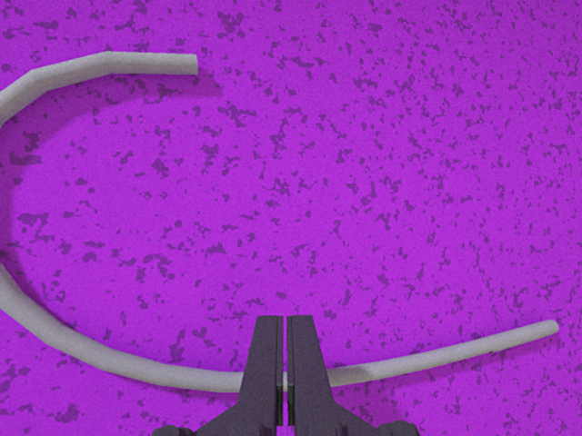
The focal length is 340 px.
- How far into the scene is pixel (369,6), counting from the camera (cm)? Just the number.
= 14.6
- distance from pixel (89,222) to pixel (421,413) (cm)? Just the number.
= 15.2
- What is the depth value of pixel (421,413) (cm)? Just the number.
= 14.9
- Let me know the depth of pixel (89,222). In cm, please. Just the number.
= 11.0
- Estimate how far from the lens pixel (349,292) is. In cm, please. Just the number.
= 13.9
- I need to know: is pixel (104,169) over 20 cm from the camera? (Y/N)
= N
